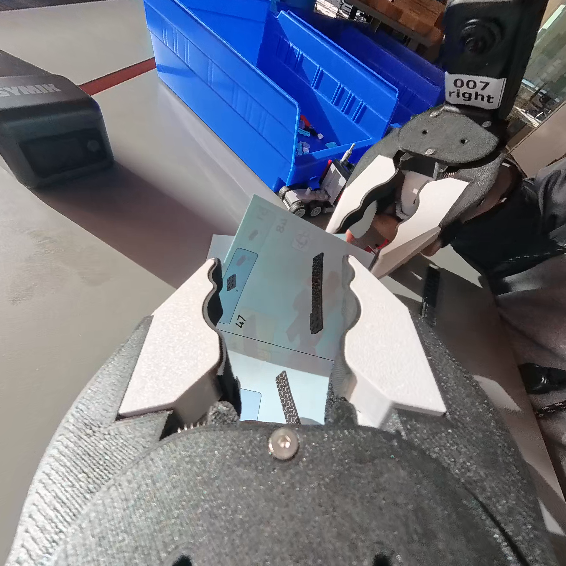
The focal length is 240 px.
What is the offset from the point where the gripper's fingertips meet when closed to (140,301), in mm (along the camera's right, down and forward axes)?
(-108, 30, 27)

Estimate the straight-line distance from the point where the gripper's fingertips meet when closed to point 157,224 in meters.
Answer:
0.140

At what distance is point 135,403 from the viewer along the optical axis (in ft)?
0.202

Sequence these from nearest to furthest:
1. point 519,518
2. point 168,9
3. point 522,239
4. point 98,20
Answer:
point 519,518, point 168,9, point 522,239, point 98,20

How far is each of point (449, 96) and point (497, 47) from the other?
0.168 feet

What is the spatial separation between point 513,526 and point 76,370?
0.197 m

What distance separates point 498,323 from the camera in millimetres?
306

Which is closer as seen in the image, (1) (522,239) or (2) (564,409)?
(2) (564,409)

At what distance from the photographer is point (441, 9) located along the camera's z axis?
1136 millimetres

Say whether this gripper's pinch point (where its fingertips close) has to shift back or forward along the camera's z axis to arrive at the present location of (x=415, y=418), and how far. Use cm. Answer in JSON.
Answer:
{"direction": "back", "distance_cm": 9.4}

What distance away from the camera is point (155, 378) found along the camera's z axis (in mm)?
68

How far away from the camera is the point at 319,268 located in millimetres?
166

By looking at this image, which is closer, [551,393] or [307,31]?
[551,393]

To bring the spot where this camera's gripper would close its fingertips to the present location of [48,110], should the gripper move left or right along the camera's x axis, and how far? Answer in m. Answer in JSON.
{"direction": "left", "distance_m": 0.170}

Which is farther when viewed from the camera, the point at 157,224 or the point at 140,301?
the point at 157,224

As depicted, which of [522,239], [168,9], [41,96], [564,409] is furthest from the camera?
[522,239]

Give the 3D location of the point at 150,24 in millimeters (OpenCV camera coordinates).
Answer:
(-168, -328, 301)

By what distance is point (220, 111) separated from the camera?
11.50 inches

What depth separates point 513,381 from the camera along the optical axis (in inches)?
10.26

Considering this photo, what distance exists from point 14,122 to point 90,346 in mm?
160

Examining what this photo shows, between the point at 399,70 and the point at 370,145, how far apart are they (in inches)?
11.86

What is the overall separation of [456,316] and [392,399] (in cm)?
28.9

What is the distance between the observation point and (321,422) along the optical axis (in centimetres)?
17.3

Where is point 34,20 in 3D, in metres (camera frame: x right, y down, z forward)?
(-0.345, -0.365, 0.329)

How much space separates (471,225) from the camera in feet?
1.012

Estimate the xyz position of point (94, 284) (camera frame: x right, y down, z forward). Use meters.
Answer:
(-0.139, 0.001, 0.175)

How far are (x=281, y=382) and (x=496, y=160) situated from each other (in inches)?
8.84
